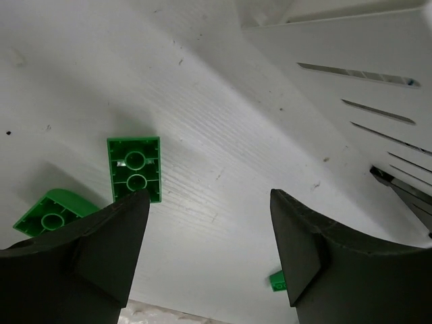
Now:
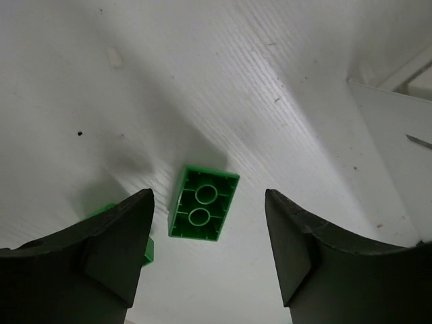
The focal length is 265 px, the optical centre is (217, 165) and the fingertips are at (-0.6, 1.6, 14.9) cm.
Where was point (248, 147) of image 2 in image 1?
[169, 112]
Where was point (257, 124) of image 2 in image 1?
[170, 88]
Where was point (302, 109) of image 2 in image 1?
[207, 64]
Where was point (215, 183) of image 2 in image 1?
[141, 148]
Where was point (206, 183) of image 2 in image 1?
[132, 150]
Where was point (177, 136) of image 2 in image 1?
[97, 115]
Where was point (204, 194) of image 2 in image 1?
[134, 160]
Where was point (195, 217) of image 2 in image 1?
[132, 183]
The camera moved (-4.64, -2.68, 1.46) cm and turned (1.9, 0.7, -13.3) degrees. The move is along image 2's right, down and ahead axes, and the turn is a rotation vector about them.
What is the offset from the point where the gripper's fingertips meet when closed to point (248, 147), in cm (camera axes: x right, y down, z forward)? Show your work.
Match in image 1: (169, 112)
Lens distortion: small
With the camera's turn undone = (169, 112) rotated by (-1.9, -0.7, 13.3) degrees = (178, 111)
Disparity in x = 178 - 248 = -70 px
Pixels from centre = 178 - 217 = -39 px
Depth = (focal length · move right - pixels from centre · move ahead) / disparity = (265 · (-4.64) - (-39) · 1.46) / (-70) = (-1229.6 - (-56.94)) / (-70) = -1172.66 / (-70) = 16.8 cm
Right of the camera = (x - centre x) · depth / focal length = (248 - 217) · 16.8 / 265 = 2.0 cm
Down from the camera = (y - centre y) · depth / focal length = (147 - 165) · 16.8 / 265 = -1.1 cm
Offset = (right, down, depth) - fingertips = (2.0, -1.1, 16.8) - (-0.6, 1.6, 14.9) = (2.6, -2.7, 1.9) cm
If I closed now, would that point be between the fingertips? no
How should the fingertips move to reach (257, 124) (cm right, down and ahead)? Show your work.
Match in image 1: (170, 88)
Lens distortion: small
With the camera's turn undone = (170, 88) rotated by (-1.9, -0.7, 13.3) degrees = (185, 88)
Disparity in x = 185 - 257 = -72 px
Pixels from centre = 185 - 217 = -32 px
Depth = (focal length · move right - pixels from centre · move ahead) / disparity = (265 · (-4.64) - (-32) · 1.46) / (-72) = (-1229.6 - (-46.72)) / (-72) = -1182.88 / (-72) = 16.4 cm
Right of the camera = (x - centre x) · depth / focal length = (257 - 217) · 16.4 / 265 = 2.5 cm
Down from the camera = (y - centre y) · depth / focal length = (124 - 165) · 16.4 / 265 = -2.5 cm
Offset = (right, down, depth) - fingertips = (2.5, -2.5, 16.4) - (-0.6, 1.6, 14.9) = (3.1, -4.1, 1.5) cm
If I closed now, would that point be between the fingertips? no
